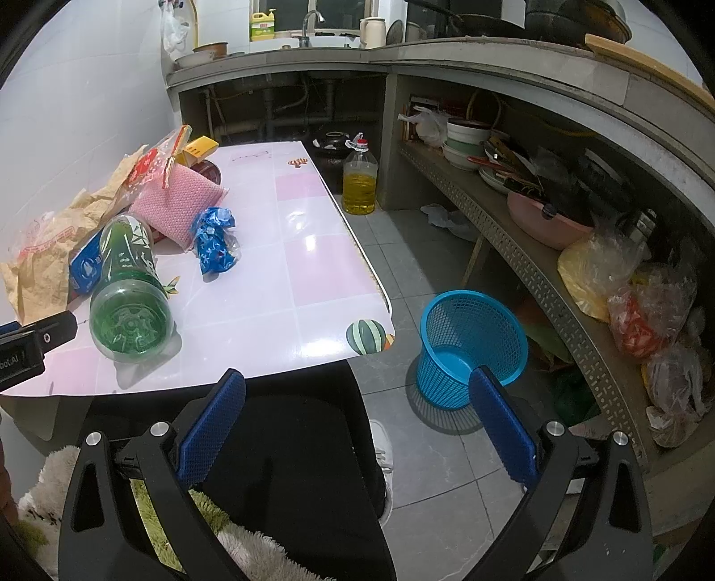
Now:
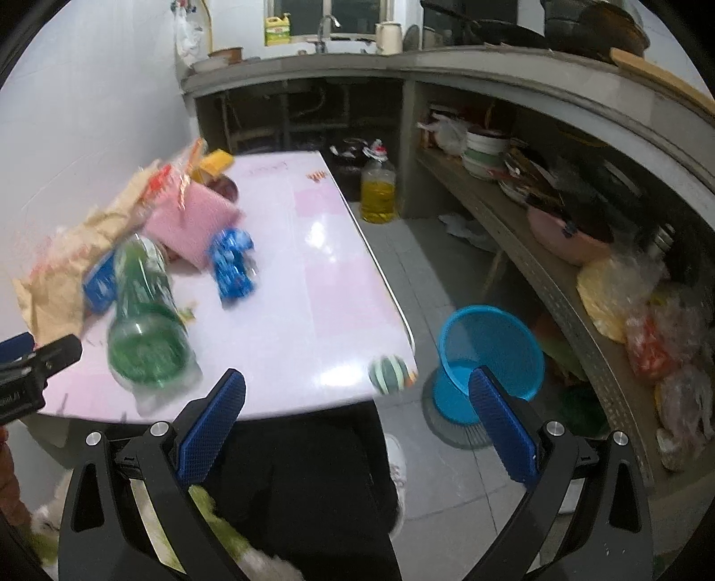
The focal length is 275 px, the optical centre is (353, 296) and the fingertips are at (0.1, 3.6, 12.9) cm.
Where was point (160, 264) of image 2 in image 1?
[144, 240]
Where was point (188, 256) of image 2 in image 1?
[172, 234]
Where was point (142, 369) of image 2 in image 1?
[124, 337]
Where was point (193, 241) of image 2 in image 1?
[177, 220]
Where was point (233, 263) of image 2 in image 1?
[214, 237]
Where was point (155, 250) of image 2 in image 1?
[140, 227]
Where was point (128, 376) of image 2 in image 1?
[110, 345]
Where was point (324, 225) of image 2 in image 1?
[305, 205]
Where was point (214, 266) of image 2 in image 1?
[196, 242]
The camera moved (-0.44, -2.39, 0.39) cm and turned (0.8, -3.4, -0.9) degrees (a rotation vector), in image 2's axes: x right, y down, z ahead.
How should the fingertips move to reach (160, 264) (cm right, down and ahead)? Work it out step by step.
Match in image 1: (144, 240)
Lens distortion: too large to triangulate
Estimated depth ~ 21.7 cm
Right of the camera ~ -18.8 cm
Down from the camera ~ -3.1 cm
From the fingertips = (right, down, depth) - fingertips = (-18.8, -3.1, 21.7) - (0.1, 3.6, 12.9) = (-18.9, -6.7, 8.8) cm
Between the fingers? no
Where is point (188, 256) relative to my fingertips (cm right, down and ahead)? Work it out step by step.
Match in image 1: (172, 234)
Lens distortion: too large to triangulate
Estimated depth ~ 26.4 cm
Right of the camera ~ -18.4 cm
Down from the camera ~ -4.5 cm
From the fingertips = (right, down, depth) - fingertips = (-18.4, -4.5, 26.4) - (0.1, 3.6, 12.9) = (-18.5, -8.1, 13.5) cm
Between the fingers? no
